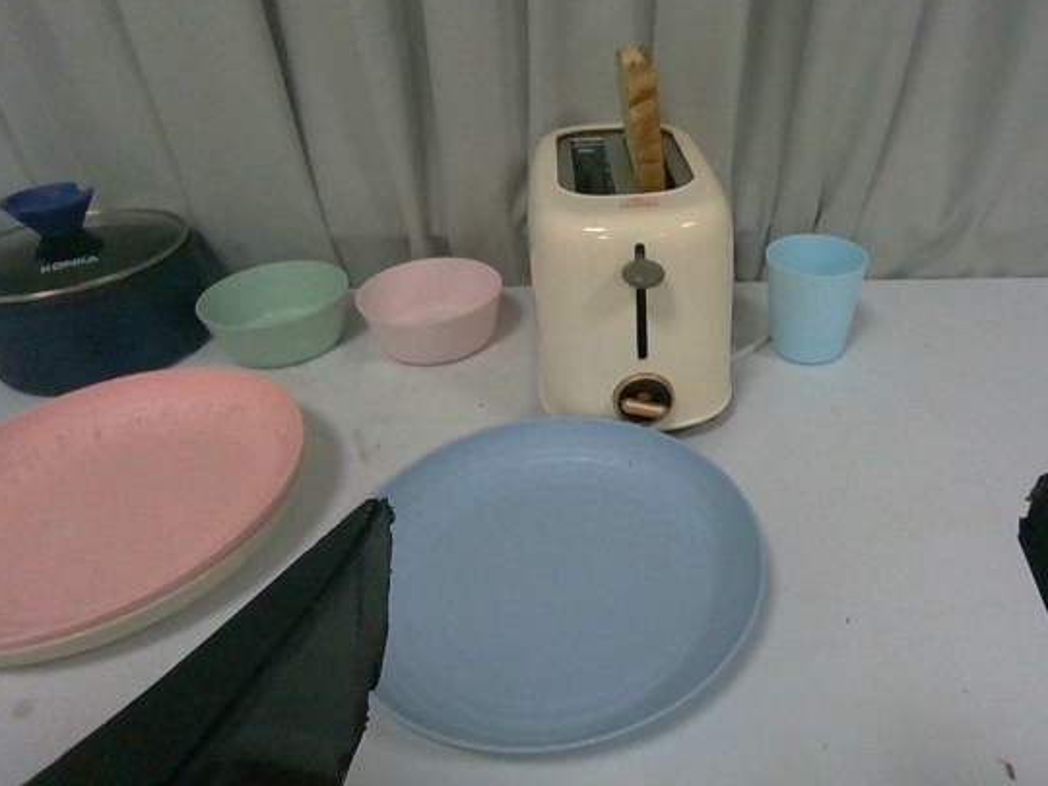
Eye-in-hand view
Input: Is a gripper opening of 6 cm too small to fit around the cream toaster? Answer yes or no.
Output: yes
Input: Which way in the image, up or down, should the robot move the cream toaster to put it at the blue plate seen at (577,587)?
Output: down
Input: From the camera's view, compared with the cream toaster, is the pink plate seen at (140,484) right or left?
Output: left
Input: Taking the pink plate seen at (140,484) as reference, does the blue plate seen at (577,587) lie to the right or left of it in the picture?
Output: right
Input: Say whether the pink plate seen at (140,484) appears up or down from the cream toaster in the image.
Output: down
